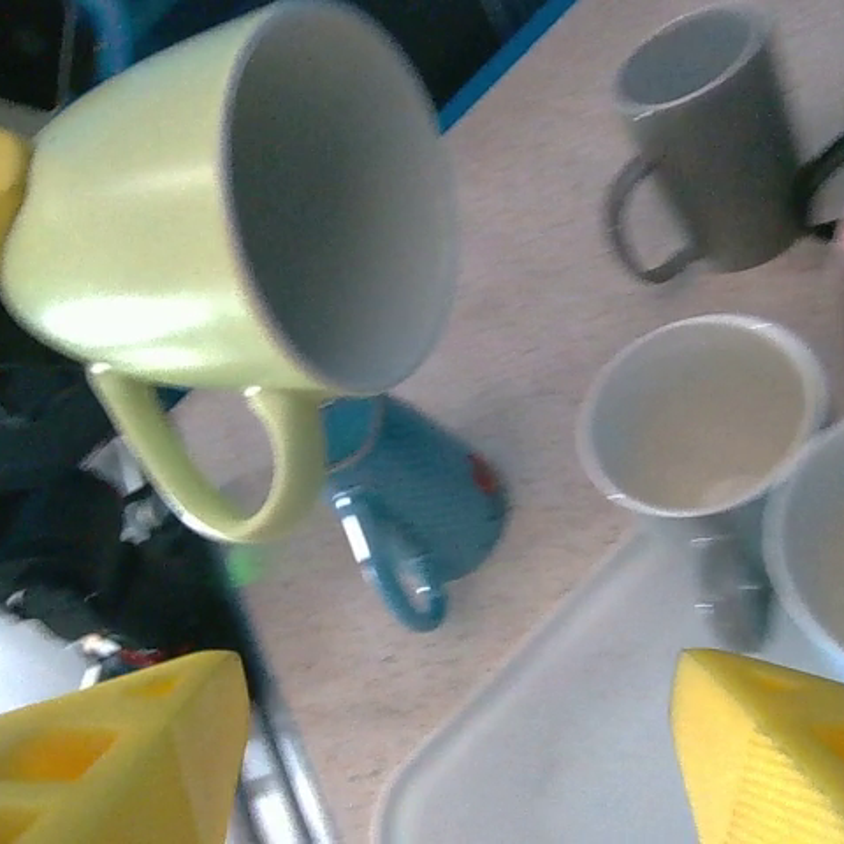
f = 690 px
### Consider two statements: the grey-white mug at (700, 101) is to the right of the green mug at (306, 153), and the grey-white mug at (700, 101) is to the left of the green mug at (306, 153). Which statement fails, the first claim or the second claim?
the second claim

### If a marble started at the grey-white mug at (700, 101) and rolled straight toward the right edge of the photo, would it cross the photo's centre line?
no

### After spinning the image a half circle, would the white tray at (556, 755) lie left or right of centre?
left

